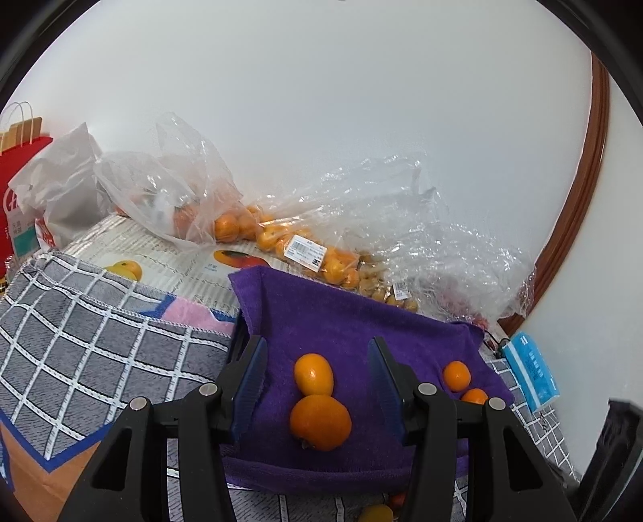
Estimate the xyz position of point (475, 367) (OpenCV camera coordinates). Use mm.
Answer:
(224, 124, 283)

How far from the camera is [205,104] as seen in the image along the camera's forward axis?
0.305 meters

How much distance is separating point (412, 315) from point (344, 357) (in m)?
0.125

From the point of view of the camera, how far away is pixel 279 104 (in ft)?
1.050

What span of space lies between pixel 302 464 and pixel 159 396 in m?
0.112

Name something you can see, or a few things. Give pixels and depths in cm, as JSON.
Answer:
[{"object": "oval orange fruit", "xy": [314, 374], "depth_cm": 18.4}, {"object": "plain white wall", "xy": [322, 99], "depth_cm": 32.0}]

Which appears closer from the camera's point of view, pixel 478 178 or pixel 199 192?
pixel 199 192

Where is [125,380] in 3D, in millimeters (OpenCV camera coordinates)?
(-144, 75, 132)

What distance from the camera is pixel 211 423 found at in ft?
0.201

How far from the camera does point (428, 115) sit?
1.087ft

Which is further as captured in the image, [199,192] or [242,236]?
[242,236]

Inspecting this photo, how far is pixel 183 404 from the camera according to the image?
0.207 ft

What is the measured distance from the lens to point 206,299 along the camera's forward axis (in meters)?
0.240

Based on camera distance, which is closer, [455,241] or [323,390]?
[323,390]

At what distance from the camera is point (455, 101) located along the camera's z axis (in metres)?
0.312

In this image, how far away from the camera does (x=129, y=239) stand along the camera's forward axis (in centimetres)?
25.3

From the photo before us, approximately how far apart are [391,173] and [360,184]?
5.0 centimetres

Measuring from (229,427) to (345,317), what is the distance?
0.238 metres
